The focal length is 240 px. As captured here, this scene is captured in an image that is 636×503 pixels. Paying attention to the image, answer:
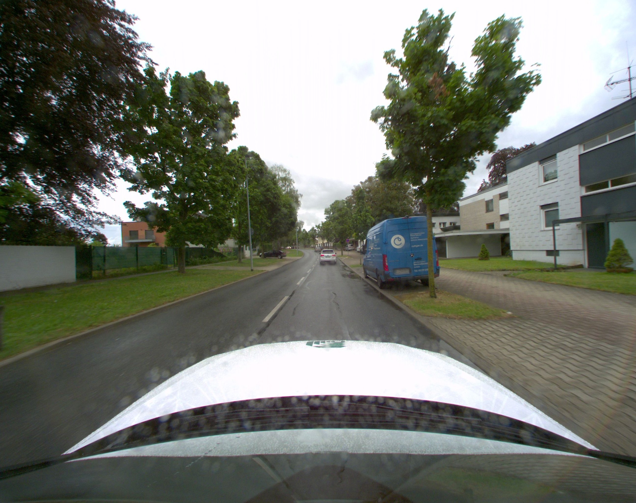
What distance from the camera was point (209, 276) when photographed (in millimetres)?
14489

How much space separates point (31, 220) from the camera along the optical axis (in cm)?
959

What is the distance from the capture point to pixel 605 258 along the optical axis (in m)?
8.83

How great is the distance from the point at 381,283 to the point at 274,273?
983cm

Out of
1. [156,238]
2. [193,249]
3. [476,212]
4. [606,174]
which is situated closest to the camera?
[606,174]

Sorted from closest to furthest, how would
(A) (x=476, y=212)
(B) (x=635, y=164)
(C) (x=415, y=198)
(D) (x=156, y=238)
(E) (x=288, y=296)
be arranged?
1. (C) (x=415, y=198)
2. (E) (x=288, y=296)
3. (B) (x=635, y=164)
4. (A) (x=476, y=212)
5. (D) (x=156, y=238)

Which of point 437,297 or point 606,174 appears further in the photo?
point 606,174

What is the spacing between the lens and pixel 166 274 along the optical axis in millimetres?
15896

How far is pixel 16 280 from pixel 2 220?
18.8 ft

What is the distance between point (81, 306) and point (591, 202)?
21.3 meters

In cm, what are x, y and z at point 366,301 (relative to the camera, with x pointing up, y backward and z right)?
(-153, -718, 133)

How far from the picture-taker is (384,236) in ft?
27.6

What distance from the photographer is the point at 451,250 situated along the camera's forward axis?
24410mm

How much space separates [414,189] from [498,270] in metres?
9.05

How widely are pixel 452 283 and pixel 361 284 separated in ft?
12.1

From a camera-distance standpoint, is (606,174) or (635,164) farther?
(606,174)

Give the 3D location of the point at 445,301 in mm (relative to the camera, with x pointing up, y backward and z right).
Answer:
(-1318, -6207, 3220)

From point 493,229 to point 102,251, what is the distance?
3005cm

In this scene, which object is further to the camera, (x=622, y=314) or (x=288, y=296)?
(x=288, y=296)

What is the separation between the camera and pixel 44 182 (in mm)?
10146

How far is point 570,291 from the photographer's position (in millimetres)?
6523

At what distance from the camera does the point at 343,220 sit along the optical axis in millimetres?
44010

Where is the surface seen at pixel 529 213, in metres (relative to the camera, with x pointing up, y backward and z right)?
(2.37, -15.61, 13.61)
